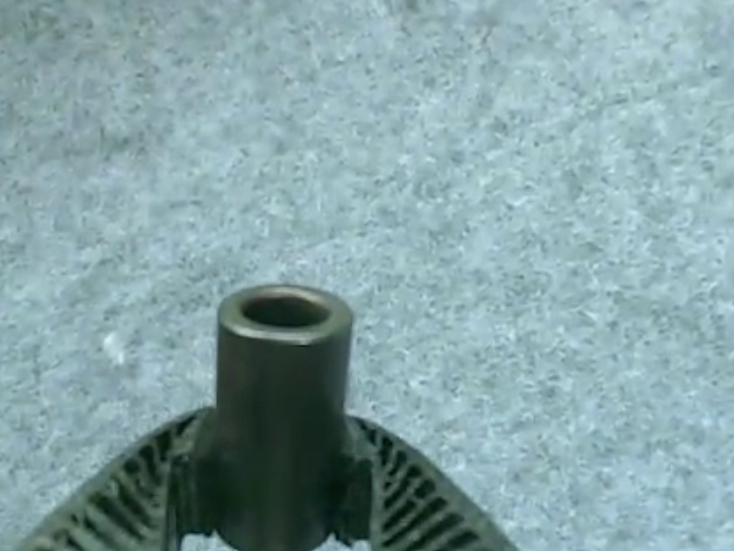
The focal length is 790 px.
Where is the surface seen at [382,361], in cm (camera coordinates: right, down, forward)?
(0.4, 2.1, 19.7)

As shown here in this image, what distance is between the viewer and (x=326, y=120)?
22.2cm

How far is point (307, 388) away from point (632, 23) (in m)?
0.172

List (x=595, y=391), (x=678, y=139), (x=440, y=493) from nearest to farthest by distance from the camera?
(x=440, y=493) → (x=595, y=391) → (x=678, y=139)

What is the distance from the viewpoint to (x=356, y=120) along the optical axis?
22.1cm

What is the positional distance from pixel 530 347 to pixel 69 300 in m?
0.119

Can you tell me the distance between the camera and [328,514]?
114mm

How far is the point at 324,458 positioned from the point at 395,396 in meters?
0.085

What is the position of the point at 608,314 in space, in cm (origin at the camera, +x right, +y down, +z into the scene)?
(5.9, 1.0, 20.0)

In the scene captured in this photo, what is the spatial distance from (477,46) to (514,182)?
4.4 centimetres

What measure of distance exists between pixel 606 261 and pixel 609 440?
1.78 inches

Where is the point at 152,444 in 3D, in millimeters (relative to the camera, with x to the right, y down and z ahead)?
(-30, 24, 109)

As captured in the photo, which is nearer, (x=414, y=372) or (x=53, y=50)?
(x=414, y=372)

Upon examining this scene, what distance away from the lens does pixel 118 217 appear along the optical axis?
0.213 metres

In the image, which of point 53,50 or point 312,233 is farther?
point 53,50

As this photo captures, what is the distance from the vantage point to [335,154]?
8.58 inches

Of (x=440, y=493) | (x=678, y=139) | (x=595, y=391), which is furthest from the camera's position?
(x=678, y=139)

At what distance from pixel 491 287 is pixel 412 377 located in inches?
1.22

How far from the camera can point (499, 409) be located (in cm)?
19.2

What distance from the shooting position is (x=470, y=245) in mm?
207

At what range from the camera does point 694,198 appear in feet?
0.688

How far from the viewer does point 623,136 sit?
0.217m

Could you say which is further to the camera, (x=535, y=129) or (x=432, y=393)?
(x=535, y=129)
